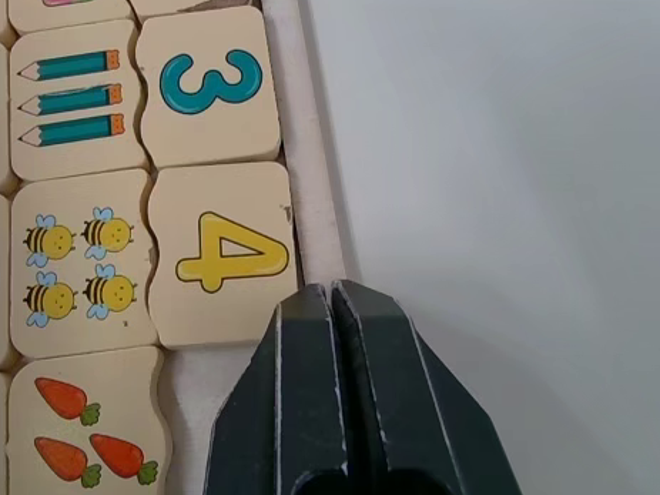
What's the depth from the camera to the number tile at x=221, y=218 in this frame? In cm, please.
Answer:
Measured from the camera, the number tile at x=221, y=218 is 11.1 cm away.
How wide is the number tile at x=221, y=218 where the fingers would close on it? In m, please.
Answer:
Measured across, the number tile at x=221, y=218 comes to 0.026 m.
